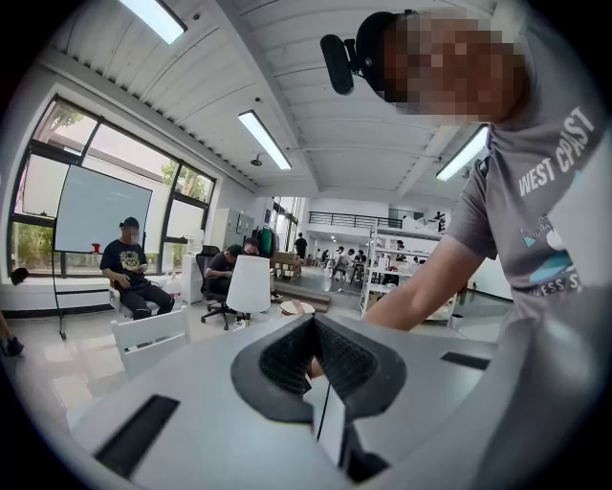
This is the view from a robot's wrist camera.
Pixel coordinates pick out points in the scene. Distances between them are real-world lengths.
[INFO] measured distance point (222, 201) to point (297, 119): 8 ft
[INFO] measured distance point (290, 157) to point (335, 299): 11 ft
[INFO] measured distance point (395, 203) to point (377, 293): 7 ft
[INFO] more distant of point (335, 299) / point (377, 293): point (335, 299)
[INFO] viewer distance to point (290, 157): 8 ft
